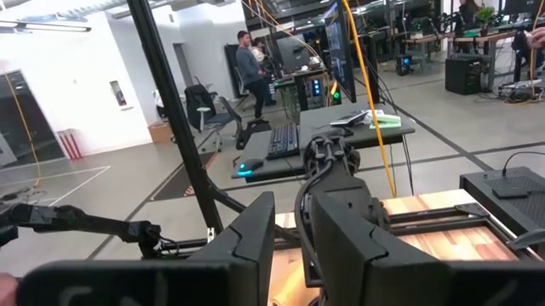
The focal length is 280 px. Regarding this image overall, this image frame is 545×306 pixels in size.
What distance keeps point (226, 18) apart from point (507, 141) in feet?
15.907

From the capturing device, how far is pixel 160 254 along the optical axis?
2.911 feet

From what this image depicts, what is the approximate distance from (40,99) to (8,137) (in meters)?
0.826

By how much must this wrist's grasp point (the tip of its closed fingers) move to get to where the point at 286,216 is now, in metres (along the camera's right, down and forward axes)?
(0.045, 0.195, 0.840)

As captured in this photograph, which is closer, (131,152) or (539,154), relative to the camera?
(539,154)

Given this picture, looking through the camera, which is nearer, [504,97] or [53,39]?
[504,97]

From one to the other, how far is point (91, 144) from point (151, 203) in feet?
9.903

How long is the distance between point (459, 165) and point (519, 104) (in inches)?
78.88

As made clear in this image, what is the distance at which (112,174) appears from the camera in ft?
14.652

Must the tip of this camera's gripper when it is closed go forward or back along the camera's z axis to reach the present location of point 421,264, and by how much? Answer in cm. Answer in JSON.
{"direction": "back", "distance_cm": 6.4}

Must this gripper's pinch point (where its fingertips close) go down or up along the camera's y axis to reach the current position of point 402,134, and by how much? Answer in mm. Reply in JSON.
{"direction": "up", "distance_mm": 98}

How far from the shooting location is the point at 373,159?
3.171 metres

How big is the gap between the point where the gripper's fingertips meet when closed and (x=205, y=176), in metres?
0.661

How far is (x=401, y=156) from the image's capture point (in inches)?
117.86

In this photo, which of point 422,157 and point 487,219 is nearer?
point 487,219

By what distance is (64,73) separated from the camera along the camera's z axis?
15.758ft

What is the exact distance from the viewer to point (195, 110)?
14.541 feet

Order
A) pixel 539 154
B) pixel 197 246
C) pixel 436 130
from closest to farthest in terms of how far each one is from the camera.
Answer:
pixel 197 246 → pixel 539 154 → pixel 436 130

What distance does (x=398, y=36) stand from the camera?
5671mm

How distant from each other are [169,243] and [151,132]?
486.2 cm

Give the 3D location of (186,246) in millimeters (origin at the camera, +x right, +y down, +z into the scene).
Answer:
(-277, 304, 898)

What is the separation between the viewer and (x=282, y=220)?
0.930m

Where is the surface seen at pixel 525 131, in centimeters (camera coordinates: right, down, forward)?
(277.7, -25.4, 294.0)

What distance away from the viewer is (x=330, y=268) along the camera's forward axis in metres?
0.088

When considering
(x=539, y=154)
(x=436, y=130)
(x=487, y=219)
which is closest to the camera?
(x=487, y=219)

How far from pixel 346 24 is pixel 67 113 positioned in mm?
5716

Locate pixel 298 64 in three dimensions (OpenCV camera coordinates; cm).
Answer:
(37.1, -119.8, 361.9)
